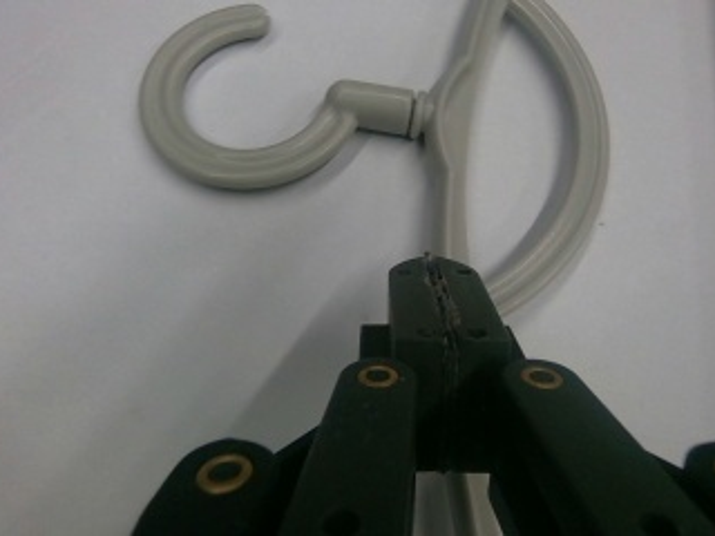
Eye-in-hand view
Input: Range to the hook located at (244, 168)? [millimetres]
Output: Looks like 142 millimetres.
Input: Work out how far the spot at (121, 226) is from the camera's viewpoint. [millimetres]
Output: I'd estimate 139 millimetres.
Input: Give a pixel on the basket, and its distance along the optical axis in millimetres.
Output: I don't see the basket anywhere in the frame.
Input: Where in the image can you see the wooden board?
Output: I can't see the wooden board here.
